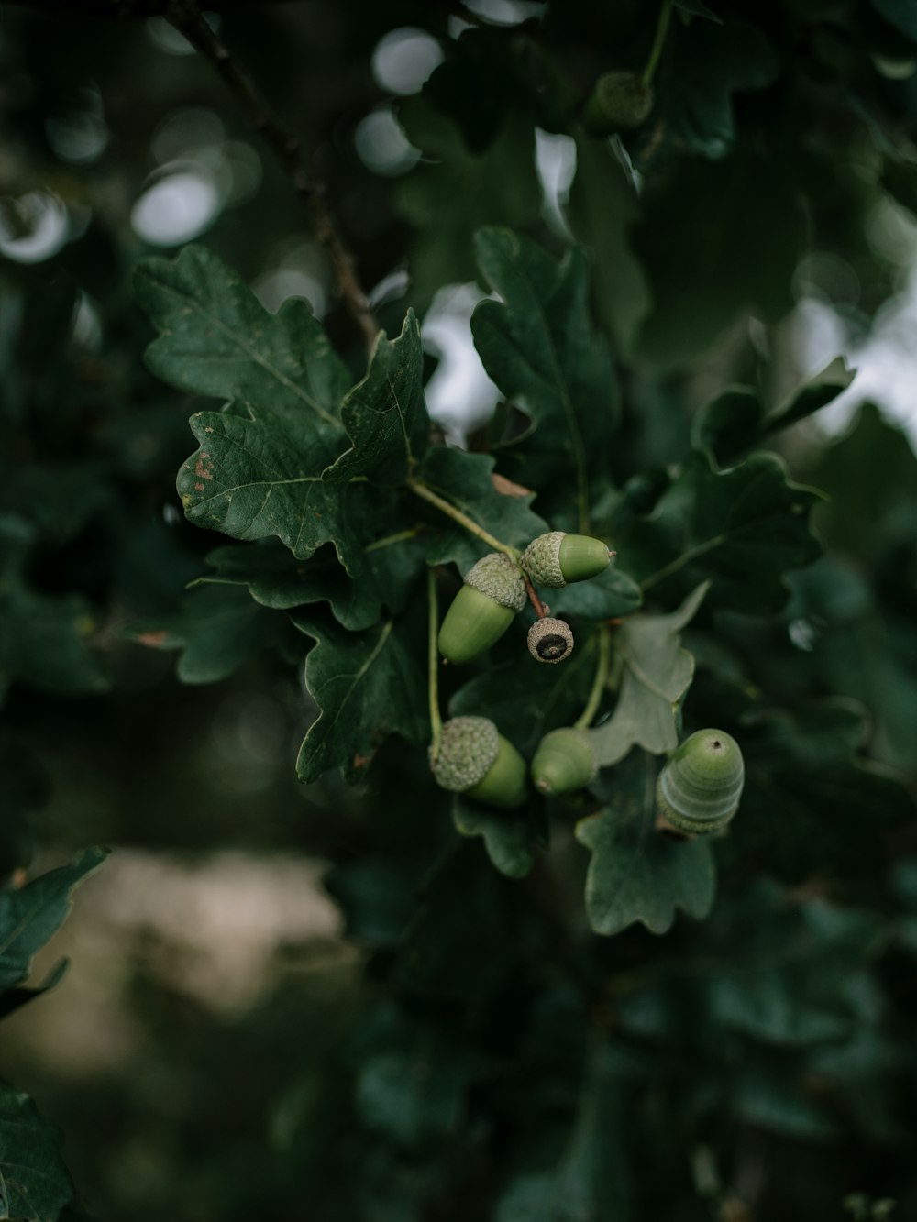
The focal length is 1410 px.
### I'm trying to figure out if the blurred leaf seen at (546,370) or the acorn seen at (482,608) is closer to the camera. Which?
The acorn.

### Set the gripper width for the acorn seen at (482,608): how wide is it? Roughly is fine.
Roughly 13 mm.

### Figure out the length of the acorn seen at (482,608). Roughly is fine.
Roughly 26 mm.

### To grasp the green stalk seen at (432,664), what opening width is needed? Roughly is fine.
Roughly 2 mm.

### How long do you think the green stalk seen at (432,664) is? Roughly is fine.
Roughly 45 mm.

